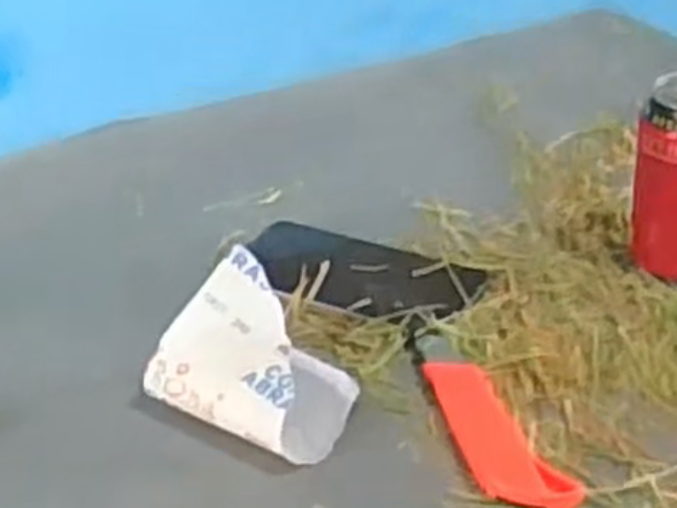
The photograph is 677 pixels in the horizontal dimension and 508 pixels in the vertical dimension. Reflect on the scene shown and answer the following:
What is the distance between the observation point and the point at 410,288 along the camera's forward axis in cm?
68.2

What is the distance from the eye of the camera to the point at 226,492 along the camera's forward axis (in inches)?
21.87

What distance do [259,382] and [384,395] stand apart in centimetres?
7.9

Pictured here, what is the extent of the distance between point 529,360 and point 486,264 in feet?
0.372

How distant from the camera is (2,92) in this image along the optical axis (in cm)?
136.3

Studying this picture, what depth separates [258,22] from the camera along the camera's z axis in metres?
1.444

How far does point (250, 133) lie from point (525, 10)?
0.847m

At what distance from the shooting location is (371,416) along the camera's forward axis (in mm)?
599

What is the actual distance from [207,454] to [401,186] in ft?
0.965

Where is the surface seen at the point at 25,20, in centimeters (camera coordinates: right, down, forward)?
(-36.2, -26.7, 134.4)

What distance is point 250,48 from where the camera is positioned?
1457mm

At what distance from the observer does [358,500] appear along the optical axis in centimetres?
54.6

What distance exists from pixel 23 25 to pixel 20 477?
0.882m

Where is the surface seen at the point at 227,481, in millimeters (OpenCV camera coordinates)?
(-56, 115, 564)

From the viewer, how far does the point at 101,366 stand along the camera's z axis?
663 mm

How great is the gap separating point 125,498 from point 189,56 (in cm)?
95.9

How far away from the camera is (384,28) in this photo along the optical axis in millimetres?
1530

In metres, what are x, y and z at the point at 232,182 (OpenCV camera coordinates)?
(-0.077, -0.051, 0.833)
